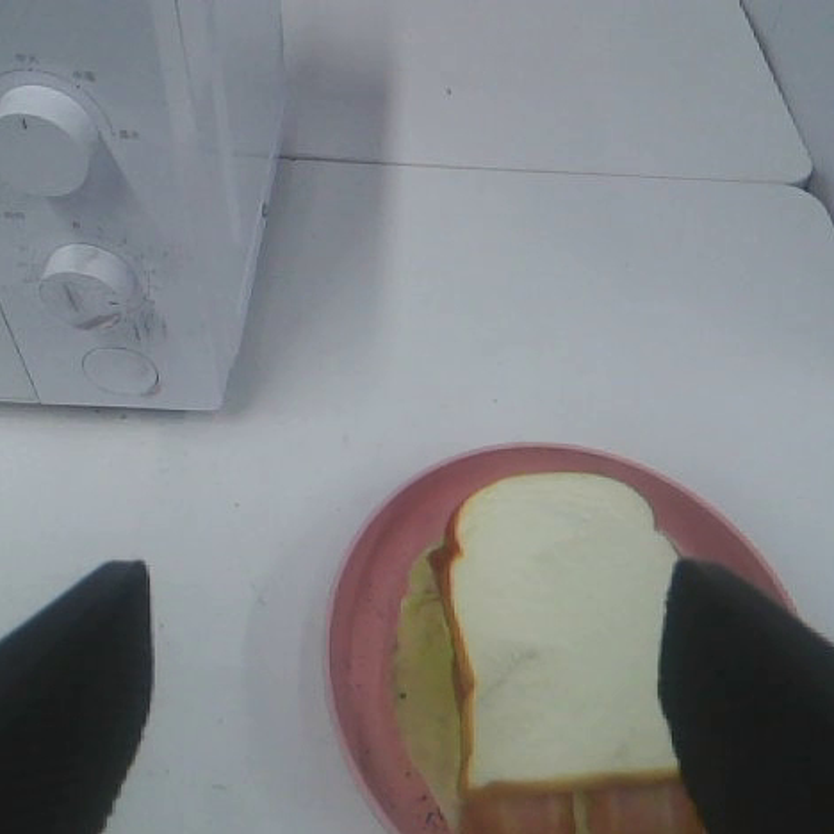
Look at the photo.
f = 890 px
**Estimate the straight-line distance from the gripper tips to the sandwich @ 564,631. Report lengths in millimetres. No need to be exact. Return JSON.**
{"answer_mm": 252}

